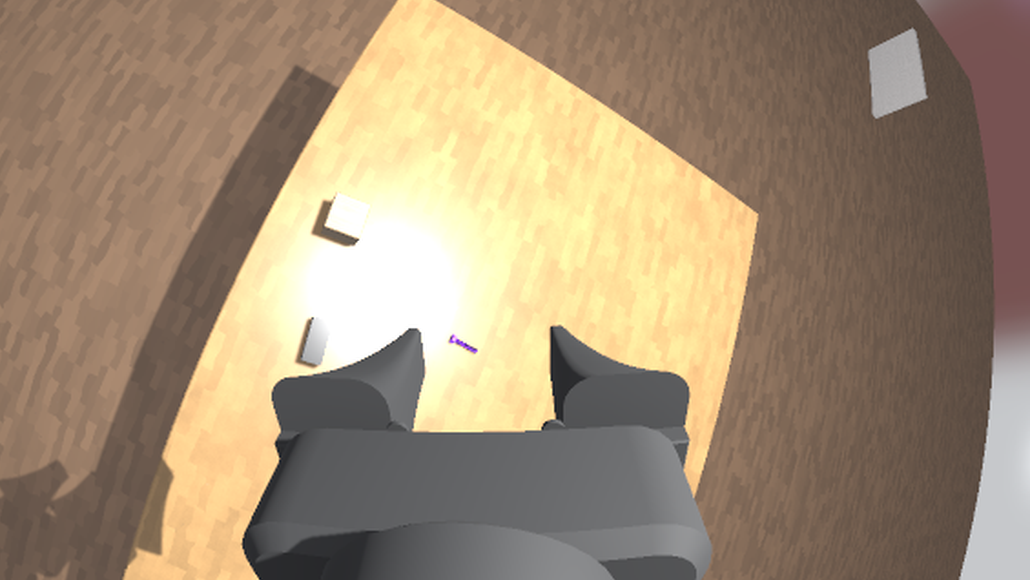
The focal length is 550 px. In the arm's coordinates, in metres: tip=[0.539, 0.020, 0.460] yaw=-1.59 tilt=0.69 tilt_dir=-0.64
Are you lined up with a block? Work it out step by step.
Block: pixel (316, 340)
Spot straight below the gripper: (329, 349)
Offset right in the image ≈ -0.016 m
Offset up in the image ≈ 0.010 m
Image right, in the arm's axes = (cos(yaw), sin(yaw)) = (cos(-1.59), sin(-1.59)) = (-0.019, -1.000)
Image up, in the arm's axes = (-sin(yaw), cos(yaw)) = (1.000, -0.019)
Move = offset right × image right + offset up × image up = -0.016 × (-0.019, -1.000) + 0.010 × (1.000, -0.019) = (0.010, 0.016) m
Target = tip + move = (0.539, 0.020) + (0.010, 0.016) = (0.549, 0.036) m
Length of the move = √(0.010² + 0.016²) = 0.019 m
Lined up (within 0.02 m)? 0.019 < 0.02, so yes
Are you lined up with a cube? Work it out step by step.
Cube: pixel (345, 219)
Spot straight below the gripper: (329, 349)
Offset right in the image ≈ 0.009 m
Offset up in the image ≈ 0.134 m
Image right, in the arm's axes = (cos(yaw), sin(yaw)) = (cos(-1.59), sin(-1.59)) = (-0.019, -1.000)
Image up, in the arm's axes = (-sin(yaw), cos(yaw)) = (1.000, -0.019)
Move = offset right × image right + offset up × image up = 0.009 × (-0.019, -1.000) + 0.134 × (1.000, -0.019) = (0.134, -0.012) m
Target = tip + move = (0.539, 0.020) + (0.134, -0.012) = (0.673, 0.008) m
Length of the move = √(0.134² + (-0.012)²) = 0.135 m
Lined up (within 0.02 m)? 0.135 ≥ 0.02, so no
